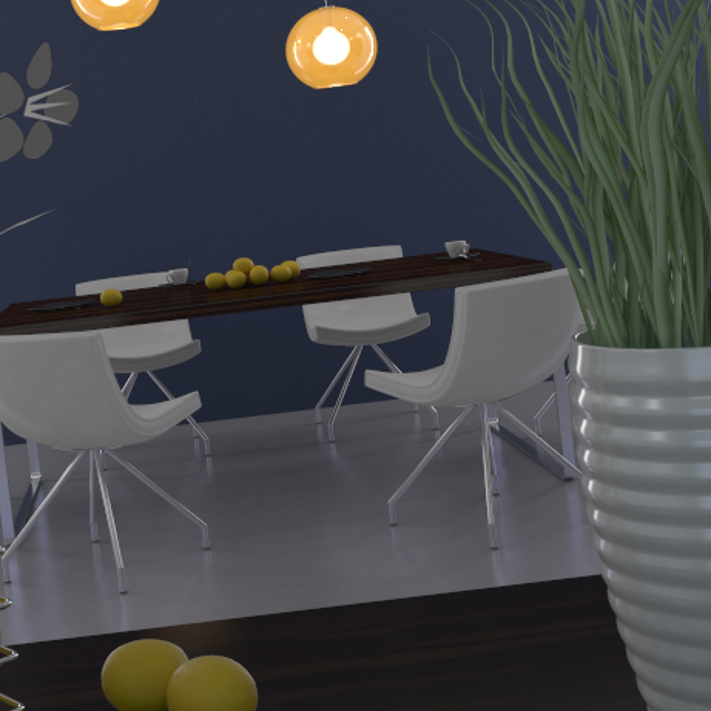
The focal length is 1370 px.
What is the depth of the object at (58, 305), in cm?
535.9
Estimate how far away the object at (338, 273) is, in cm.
533.2
